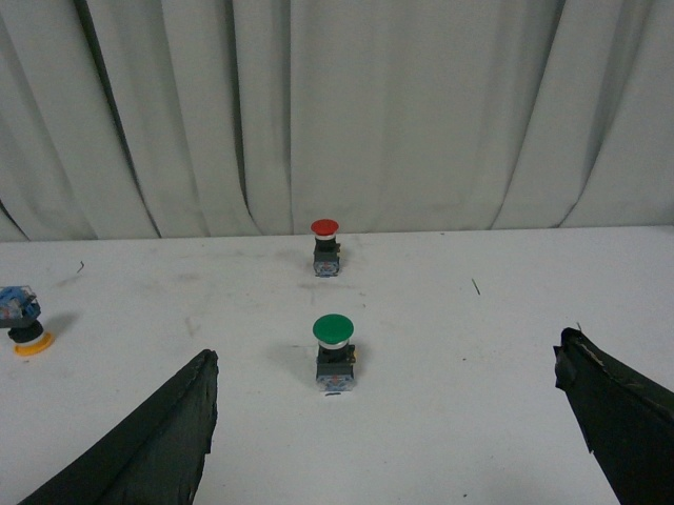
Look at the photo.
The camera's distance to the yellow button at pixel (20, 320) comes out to 44.8 cm.
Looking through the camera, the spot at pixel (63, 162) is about 61.6 cm away.
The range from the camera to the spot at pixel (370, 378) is 43.8 cm.
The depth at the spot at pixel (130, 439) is 7.0 cm.
